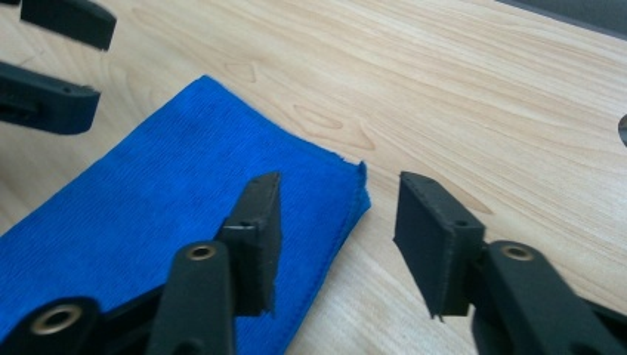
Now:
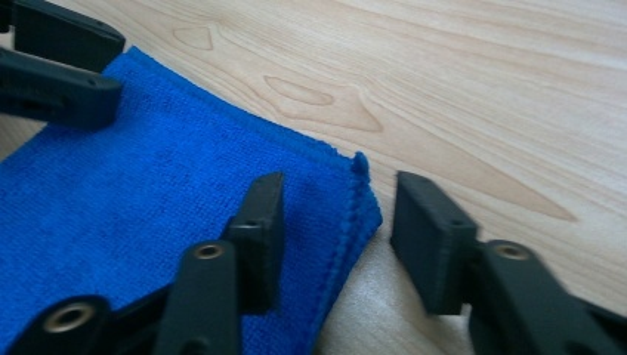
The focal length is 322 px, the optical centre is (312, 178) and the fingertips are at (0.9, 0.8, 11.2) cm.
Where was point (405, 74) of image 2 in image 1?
[393, 111]
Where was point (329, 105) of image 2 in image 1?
[338, 129]
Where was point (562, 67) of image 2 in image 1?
[498, 115]
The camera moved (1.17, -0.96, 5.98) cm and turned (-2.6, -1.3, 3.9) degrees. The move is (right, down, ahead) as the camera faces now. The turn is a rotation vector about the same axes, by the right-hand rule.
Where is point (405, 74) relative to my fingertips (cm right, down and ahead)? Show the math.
Same point in image 1: (393, 111)
Lens distortion: small
Without the rotation = (393, 111) rotated by (2.6, 1.3, -3.9) degrees = (396, 89)
Parallax in y = 89 - 74 = 15 px
Pixels from centre = 89 - 178 = -89 px
Depth = (focal length * move down - pixels from centre * move ahead) / parallax = (322 * (-0.96) - (-89) * 5.98) / 15 = (-309.12 - (-532.22)) / 15 = 223.1 / 15 = 14.9 cm
Right of the camera = (x - centre x) * depth / focal length = (405 - 312) * 14.9 / 322 = 4.3 cm
Down from the camera = (y - centre y) * depth / focal length = (74 - 178) * 14.9 / 322 = -4.8 cm
Offset = (right, down, depth) - fingertips = (4.3, -4.8, 14.9) - (0.9, 0.8, 11.2) = (3.4, -5.6, 3.7) cm
Would closing now pinch that exact spot? no
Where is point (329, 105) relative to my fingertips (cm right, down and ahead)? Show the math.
Same point in image 1: (338, 129)
Lens distortion: small, but the parallax is too slight for a reliable depth
Depth ~ 13.9 cm
Right of the camera = (x - centre x) * depth / focal length = (329 - 312) * 13.9 / 322 = 0.7 cm
Down from the camera = (y - centre y) * depth / focal length = (105 - 178) * 13.9 / 322 = -3.2 cm
Offset = (right, down, depth) - fingertips = (0.7, -3.2, 13.9) - (0.9, 0.8, 11.2) = (-0.2, -4.0, 2.7) cm
Would closing now pinch that exact spot? no
